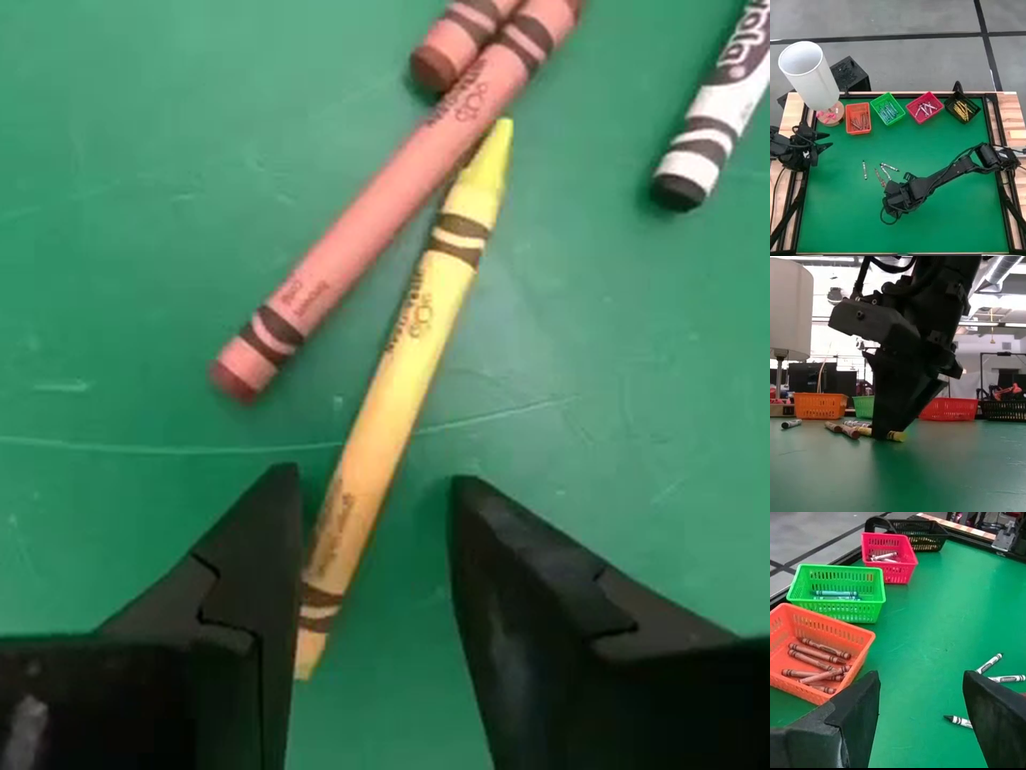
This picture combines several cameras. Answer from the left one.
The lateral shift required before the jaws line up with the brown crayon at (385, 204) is 0.001 m right.
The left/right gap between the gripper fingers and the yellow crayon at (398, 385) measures 0.003 m right.
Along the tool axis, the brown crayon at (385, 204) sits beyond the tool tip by 0.011 m.
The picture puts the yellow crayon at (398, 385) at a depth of 0.104 m.
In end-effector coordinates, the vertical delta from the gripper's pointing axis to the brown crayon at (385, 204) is 0.045 m up.
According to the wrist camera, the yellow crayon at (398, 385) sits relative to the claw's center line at 0.019 m up.
